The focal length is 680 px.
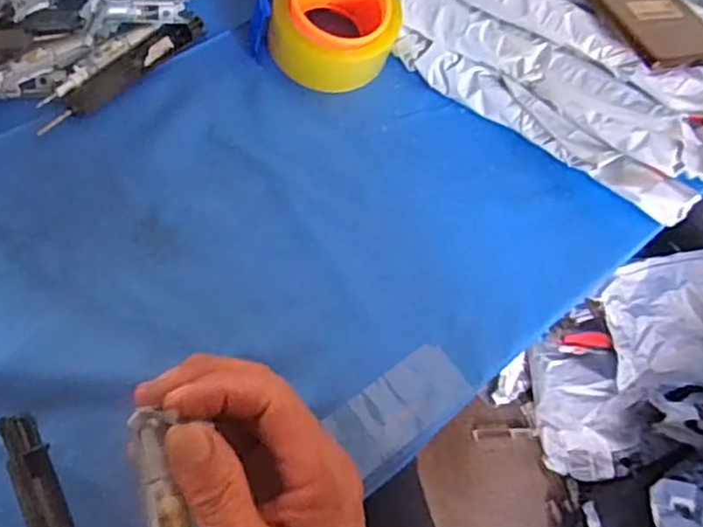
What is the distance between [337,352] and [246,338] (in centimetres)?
6.2

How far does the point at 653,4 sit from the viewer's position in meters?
0.535

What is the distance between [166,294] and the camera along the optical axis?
457 millimetres

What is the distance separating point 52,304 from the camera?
1.443ft

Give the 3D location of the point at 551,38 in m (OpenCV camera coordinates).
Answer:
(0.148, -0.173, 0.538)

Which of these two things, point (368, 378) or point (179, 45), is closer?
point (368, 378)

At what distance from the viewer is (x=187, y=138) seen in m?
0.508

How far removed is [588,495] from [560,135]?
70.0 cm

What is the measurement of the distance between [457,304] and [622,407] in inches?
25.04

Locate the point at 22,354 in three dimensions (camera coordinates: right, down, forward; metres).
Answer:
(-0.218, 0.061, 0.423)

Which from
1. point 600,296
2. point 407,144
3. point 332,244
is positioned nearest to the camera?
point 332,244

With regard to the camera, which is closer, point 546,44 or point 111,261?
point 111,261

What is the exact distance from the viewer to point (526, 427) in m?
1.137

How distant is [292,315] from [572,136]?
259 millimetres

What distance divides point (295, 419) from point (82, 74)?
13.92 inches

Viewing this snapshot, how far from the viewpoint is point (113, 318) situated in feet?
1.455

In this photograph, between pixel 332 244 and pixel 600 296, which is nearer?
pixel 332 244

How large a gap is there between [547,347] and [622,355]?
0.106 meters

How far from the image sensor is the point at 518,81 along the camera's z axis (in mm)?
553

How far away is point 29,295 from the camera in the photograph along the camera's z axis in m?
0.438

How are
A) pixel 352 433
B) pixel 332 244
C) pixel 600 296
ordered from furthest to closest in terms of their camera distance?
pixel 600 296 → pixel 332 244 → pixel 352 433

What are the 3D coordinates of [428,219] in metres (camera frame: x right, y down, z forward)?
(0.054, -0.034, 0.520)

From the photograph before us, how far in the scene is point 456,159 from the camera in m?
0.551
